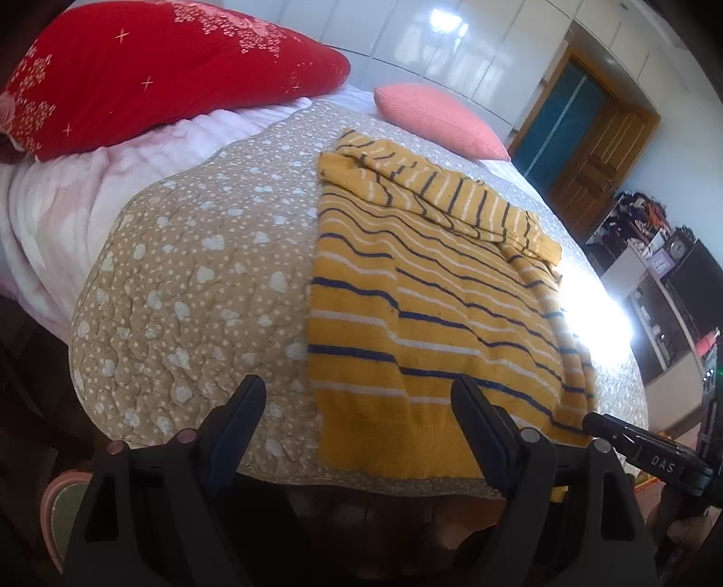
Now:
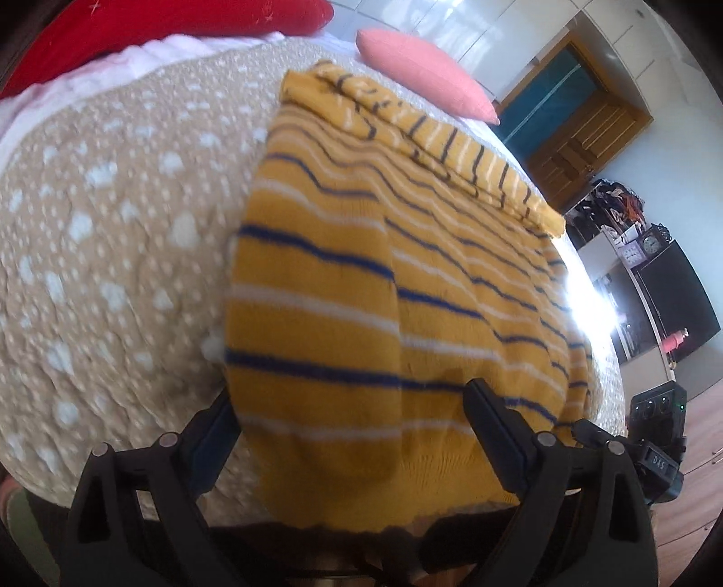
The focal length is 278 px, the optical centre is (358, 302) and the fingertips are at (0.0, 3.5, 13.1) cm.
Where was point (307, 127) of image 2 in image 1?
[342, 205]
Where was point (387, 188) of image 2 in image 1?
[401, 245]
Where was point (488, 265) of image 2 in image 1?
[482, 293]
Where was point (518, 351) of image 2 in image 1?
[500, 351]
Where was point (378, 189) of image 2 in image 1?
[393, 249]
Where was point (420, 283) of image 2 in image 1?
[419, 307]
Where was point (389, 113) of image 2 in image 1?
[403, 179]
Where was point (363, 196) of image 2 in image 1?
[381, 255]
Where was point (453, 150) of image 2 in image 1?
[459, 200]
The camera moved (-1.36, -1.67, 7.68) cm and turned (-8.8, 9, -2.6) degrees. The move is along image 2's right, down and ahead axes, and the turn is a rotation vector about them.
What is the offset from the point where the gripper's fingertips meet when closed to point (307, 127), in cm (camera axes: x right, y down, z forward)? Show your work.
Same point in image 1: (342, 205)
Lens distortion: too large to triangulate
Depth by eye ≈ 14.3 cm
Right of the camera ≈ -3.1 cm
Down from the camera ≈ -10.7 cm
From the fingertips = (right, down, depth) - fingertips = (-3.1, -10.7, 14.3) - (0.0, 3.5, 13.1) = (-3.1, -14.2, 1.2) cm
Between the fingers? no
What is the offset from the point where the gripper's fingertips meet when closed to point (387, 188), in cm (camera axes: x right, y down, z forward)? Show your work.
Same point in image 1: (401, 245)
Lens distortion: small
With the camera's turn undone = (401, 245) rotated by (8.8, -9, 2.6) degrees = (361, 201)
Disparity in x = 361 - 387 = -26 px
Pixels from centre = 361 - 358 = 3 px
Depth = (focal length × move right - pixels from centre × move ahead) / disparity = (278 × (-1.36) - 3 × 7.68) / (-26) = (-378.08 - 23.04) / (-26) = -401.12 / (-26) = 15.4 cm
Right of the camera ≈ 1.7 cm
Down from the camera ≈ -6.8 cm
From the fingertips = (right, down, depth) - fingertips = (1.7, -6.8, 15.4) - (0.0, 3.5, 13.1) = (1.7, -10.3, 2.3) cm
Between the fingers? no
